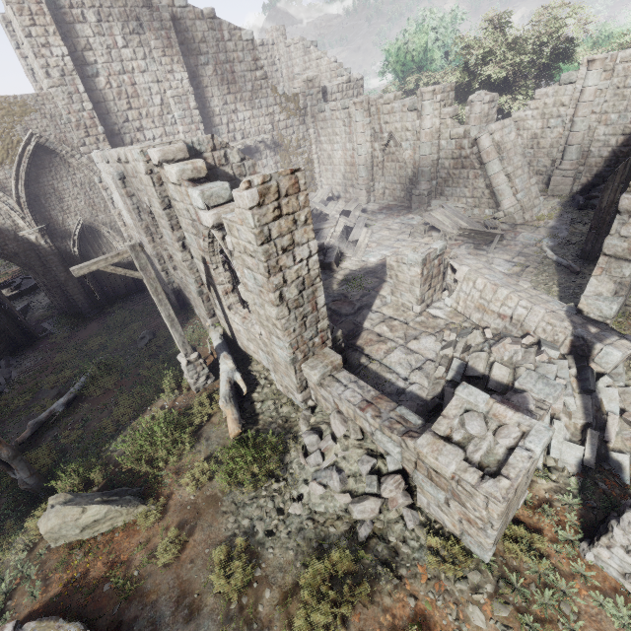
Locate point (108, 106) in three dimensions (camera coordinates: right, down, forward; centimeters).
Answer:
(-1014, -1024, 1549)

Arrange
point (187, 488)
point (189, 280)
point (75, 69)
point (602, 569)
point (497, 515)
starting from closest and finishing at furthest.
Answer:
point (497, 515) → point (602, 569) → point (187, 488) → point (189, 280) → point (75, 69)

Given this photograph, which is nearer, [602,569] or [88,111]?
[602,569]

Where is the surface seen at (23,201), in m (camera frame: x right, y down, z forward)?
(-13.20, -5.14, 14.24)

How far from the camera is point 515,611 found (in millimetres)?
4535

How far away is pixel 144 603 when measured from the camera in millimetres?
5461

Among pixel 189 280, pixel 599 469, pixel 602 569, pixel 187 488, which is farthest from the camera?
pixel 189 280

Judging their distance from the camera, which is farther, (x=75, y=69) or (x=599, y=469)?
(x=75, y=69)

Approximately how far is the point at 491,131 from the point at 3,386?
2365cm

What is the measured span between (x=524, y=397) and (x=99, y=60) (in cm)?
2131

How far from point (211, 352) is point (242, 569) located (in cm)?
679

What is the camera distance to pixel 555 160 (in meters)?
17.4

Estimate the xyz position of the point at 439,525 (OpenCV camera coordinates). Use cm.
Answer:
(217, 367, 552)

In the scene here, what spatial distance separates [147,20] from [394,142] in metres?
13.8

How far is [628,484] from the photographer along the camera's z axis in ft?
18.2

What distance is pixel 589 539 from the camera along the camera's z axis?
16.2 feet

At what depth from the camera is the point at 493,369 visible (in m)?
7.26

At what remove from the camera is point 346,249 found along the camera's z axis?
15.2 meters

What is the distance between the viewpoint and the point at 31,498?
7.86m

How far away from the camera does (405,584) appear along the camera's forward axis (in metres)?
4.98

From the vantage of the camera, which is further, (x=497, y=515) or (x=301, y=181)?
(x=301, y=181)

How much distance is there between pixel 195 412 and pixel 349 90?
84.1 ft

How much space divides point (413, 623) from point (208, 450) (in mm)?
5404
